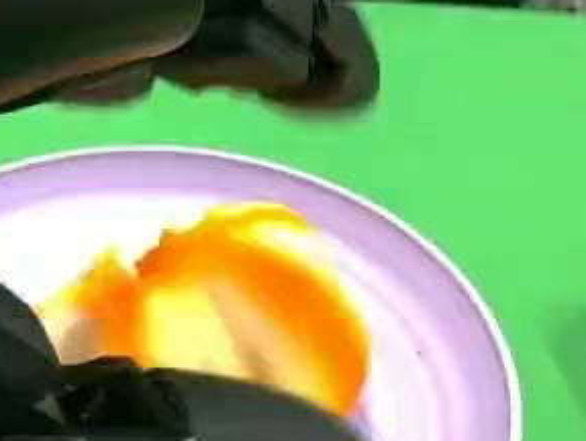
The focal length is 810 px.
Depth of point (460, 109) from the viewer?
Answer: 0.426 meters.
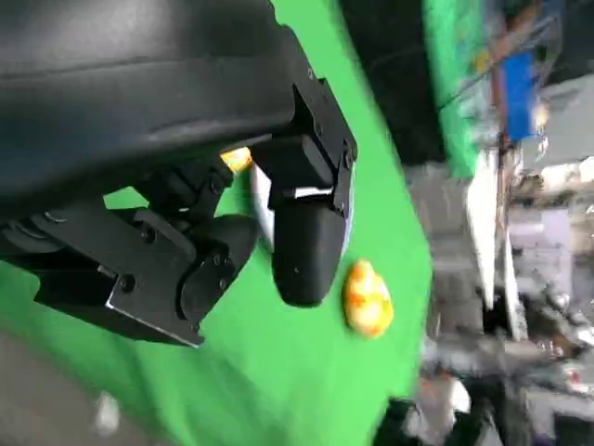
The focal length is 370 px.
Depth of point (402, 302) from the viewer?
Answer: 0.719 meters.
